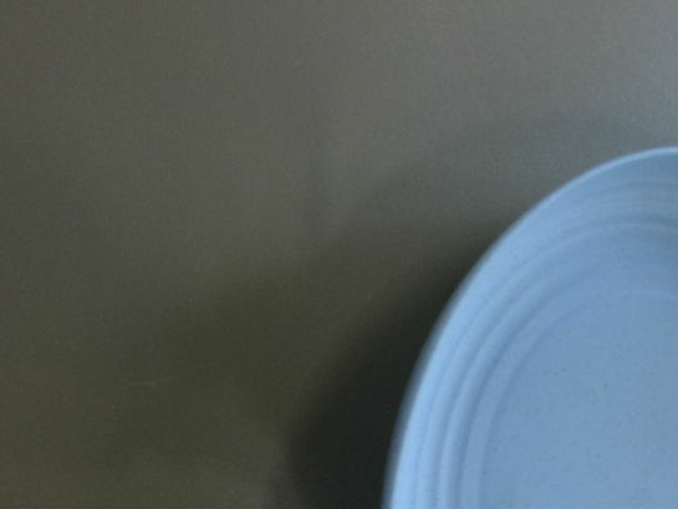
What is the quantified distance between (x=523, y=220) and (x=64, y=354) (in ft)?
0.464

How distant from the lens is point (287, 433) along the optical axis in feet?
0.601

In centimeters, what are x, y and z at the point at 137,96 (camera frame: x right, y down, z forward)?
(-6.1, -4.8, 17.4)

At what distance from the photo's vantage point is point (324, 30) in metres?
0.189

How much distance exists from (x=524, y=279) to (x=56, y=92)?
0.501 ft

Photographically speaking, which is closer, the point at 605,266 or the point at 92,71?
the point at 92,71

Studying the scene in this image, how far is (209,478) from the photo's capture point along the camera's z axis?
177 mm

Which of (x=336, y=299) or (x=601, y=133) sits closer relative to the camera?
(x=336, y=299)

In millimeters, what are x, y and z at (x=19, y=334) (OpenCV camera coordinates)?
(-91, 23, 165)

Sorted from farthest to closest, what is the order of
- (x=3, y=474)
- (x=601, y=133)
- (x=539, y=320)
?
(x=601, y=133) > (x=539, y=320) > (x=3, y=474)

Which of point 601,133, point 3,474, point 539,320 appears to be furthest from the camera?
point 601,133

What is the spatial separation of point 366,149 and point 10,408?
0.431 ft

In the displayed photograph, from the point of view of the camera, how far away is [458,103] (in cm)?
20.1

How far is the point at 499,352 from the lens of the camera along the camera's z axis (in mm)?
186

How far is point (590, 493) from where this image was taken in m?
0.200

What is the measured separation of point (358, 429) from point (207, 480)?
0.162ft

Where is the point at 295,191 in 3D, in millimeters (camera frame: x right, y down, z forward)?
(-14, -20, 186)

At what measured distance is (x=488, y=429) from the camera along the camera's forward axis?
0.610 ft

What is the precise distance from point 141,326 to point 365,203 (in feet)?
0.262

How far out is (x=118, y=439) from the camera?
0.560 ft

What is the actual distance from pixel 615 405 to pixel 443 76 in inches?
5.13

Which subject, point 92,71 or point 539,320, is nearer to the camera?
point 92,71

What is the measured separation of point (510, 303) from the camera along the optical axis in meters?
0.183
